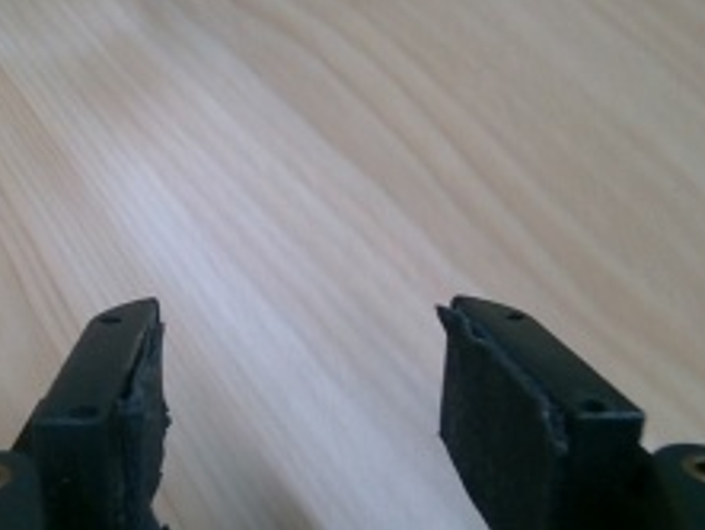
<question>Given 2.8 inches, is the spot at pixel (218, 464) nearer the camera than that? Return a boolean.</question>
<answer>False</answer>
<question>Tell me how far into the scene the spot at pixel (435, 43) sits, measured from the camera. I need it in inches. Digits only.</question>
<answer>8.6</answer>
<question>Is the spot at pixel (655, 46) nearer to the camera than the spot at pixel (623, 218), or the other way round?</question>
<answer>spot at pixel (623, 218)</answer>
<question>How far off is the spot at pixel (604, 90) from whoever took this picture? I need it in inches. Digits only.</question>
<answer>9.0</answer>
<question>Which of these two is further from the camera: the spot at pixel (623, 145), the spot at pixel (387, 362)?</question>
<answer>spot at pixel (623, 145)</answer>
<question>Distance from the spot at pixel (623, 145) to the spot at pixel (218, 464)? I need it in inches. Digits only.</question>
<answer>6.0</answer>
